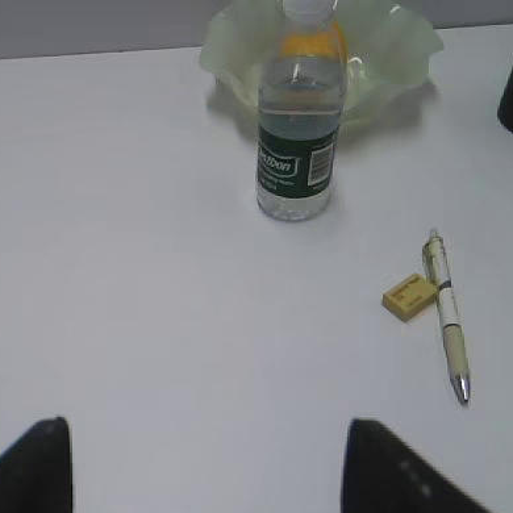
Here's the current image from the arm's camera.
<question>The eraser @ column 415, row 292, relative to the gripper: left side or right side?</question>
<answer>Right.</answer>
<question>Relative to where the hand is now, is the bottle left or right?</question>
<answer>Right.</answer>
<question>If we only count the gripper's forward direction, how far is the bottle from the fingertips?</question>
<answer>13.8 in.</answer>
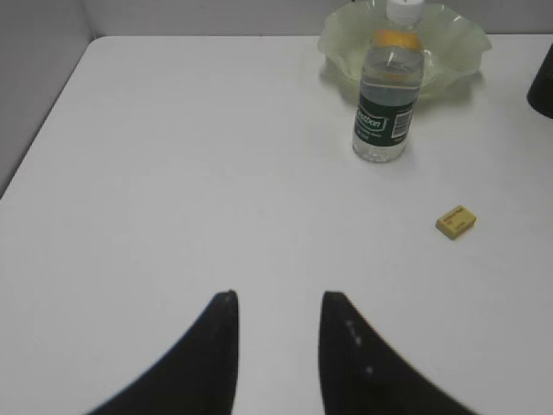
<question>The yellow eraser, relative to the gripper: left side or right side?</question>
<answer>Right.</answer>
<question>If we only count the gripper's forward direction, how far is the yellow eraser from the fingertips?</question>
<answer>11.7 in.</answer>
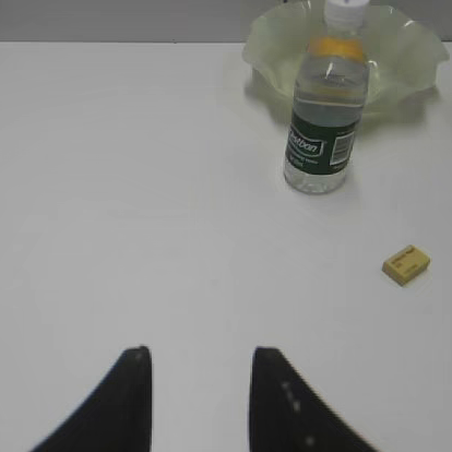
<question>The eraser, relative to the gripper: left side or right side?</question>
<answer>Right.</answer>
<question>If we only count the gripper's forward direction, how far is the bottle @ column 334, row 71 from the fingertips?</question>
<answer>13.6 in.</answer>
